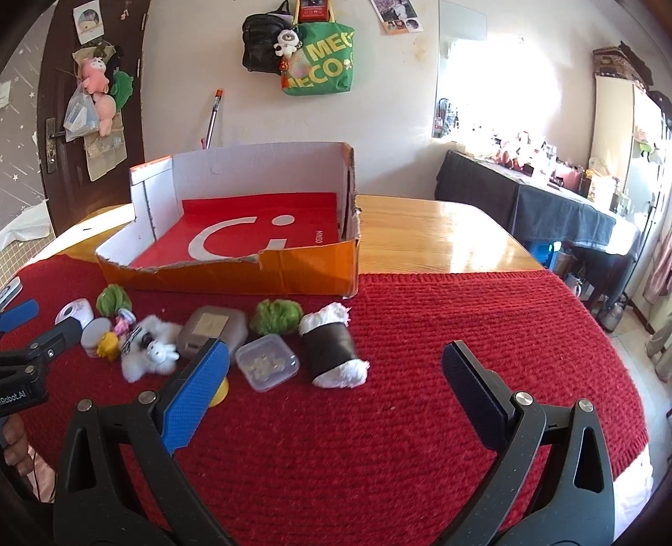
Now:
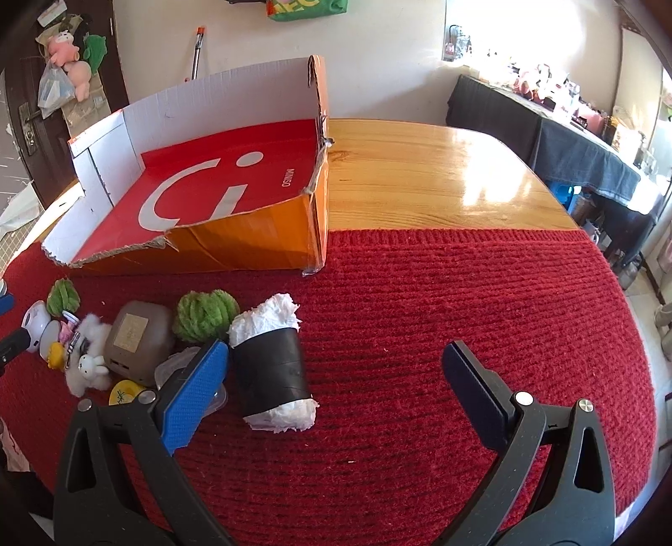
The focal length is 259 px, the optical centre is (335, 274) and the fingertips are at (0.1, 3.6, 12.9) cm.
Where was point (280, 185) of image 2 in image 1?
[314, 241]
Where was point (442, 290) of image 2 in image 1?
[438, 308]
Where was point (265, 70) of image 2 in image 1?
[302, 149]
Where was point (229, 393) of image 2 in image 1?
[301, 364]
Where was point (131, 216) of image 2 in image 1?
[178, 250]
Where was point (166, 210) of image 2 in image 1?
[216, 249]
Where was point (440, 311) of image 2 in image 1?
[438, 319]
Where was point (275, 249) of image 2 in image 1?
[329, 275]
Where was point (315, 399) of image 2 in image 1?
[366, 362]
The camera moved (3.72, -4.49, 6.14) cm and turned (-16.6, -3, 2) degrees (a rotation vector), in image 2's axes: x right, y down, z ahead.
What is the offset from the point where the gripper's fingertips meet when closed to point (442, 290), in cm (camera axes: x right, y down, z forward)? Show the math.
Match in image 1: (438, 308)
Lens distortion: small
Without the rotation = (438, 308) rotated by (16.6, 3, -2) degrees = (455, 228)
Disparity in y = 228 − 290 = -62 px
Pixels from centre = 228 − 274 = -46 px
Depth = (focal length × move down − pixels from centre × move ahead) / disparity = (259 × (-4.49) − (-46) × 6.14) / (-62) = (-1162.91 − (-282.44)) / (-62) = -880.47 / (-62) = 14.2 cm
Right of the camera ≈ 6.3 cm
Down from the camera ≈ 1.0 cm
Offset = (right, down, depth) − fingertips = (6.3, 1.0, 14.2) − (0.1, 3.6, 12.9) = (6.2, -2.6, 1.3) cm
Would the fingertips close on that exact spot? no
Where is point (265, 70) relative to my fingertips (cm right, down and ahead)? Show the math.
Match in image 1: (302, 149)
Lens distortion: too large to triangulate
Depth ≈ 20.0 cm
Right of the camera ≈ -7.3 cm
Down from the camera ≈ -21.3 cm
Offset = (right, down, depth) − fingertips = (-7.3, -21.3, 20.0) − (0.1, 3.6, 12.9) = (-7.4, -24.9, 7.1) cm
Would the fingertips close on that exact spot? no
